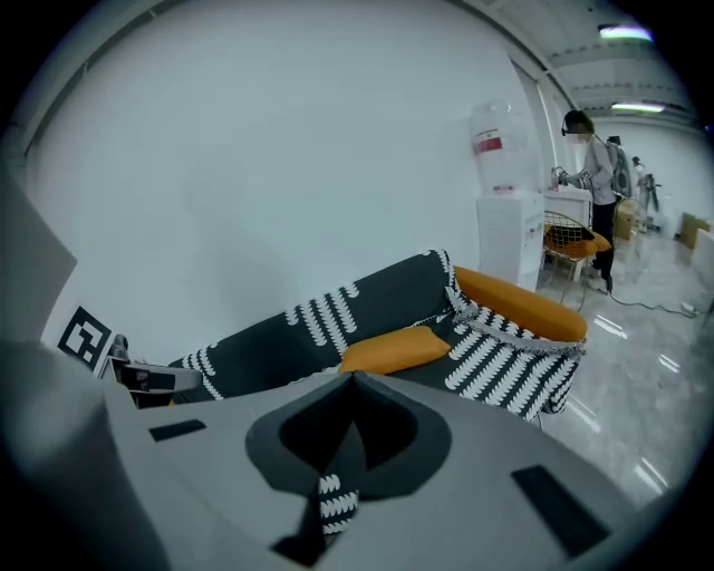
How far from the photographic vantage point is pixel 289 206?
539 mm

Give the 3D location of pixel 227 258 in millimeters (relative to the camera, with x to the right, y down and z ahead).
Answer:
(-473, -111, 526)

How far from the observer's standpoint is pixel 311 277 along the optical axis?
64.8cm

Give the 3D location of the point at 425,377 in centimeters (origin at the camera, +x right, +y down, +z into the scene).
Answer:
(22.9, 29.3, 49.1)

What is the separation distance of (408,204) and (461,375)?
68.1 centimetres

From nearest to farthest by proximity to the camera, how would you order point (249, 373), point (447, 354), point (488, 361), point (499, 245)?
point (488, 361)
point (447, 354)
point (249, 373)
point (499, 245)

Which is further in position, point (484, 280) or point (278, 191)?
point (484, 280)

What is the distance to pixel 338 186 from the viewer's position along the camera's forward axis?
1.845 ft

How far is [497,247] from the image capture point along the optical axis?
745 mm

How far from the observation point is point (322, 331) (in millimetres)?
639

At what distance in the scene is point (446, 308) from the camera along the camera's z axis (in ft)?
2.415

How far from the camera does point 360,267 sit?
27.34 inches

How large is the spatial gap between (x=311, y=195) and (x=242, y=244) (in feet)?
1.004

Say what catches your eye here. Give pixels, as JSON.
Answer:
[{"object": "person", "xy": [592, 168]}]

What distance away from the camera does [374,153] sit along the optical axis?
549mm

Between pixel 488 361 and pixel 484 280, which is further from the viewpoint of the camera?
pixel 484 280

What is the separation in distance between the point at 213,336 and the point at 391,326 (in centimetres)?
77.8

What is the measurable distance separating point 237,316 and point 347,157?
0.757 meters
